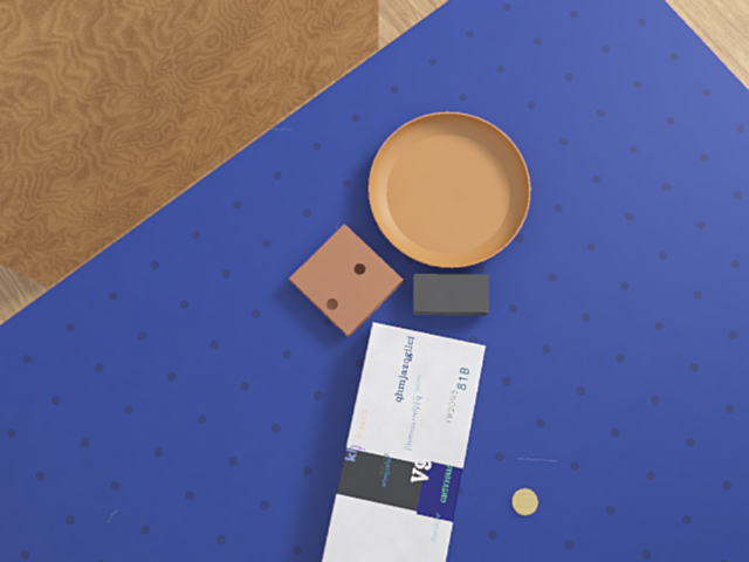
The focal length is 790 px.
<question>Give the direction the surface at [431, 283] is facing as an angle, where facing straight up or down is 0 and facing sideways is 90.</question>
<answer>Roughly 0 degrees</answer>
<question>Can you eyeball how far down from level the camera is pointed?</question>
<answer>Roughly 79 degrees</answer>
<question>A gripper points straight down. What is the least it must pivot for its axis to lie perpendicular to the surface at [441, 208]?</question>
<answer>Roughly 0 degrees</answer>
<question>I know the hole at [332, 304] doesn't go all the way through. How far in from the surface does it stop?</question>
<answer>Roughly 0.6 centimetres</answer>
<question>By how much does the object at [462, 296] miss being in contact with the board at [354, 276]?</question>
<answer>Roughly 1.0 centimetres</answer>
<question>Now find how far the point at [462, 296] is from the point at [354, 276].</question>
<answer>Roughly 10.0 centimetres</answer>
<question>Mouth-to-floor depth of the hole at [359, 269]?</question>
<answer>Roughly 1.0 centimetres</answer>
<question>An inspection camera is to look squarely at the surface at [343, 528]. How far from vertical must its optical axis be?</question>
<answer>Roughly 0 degrees</answer>
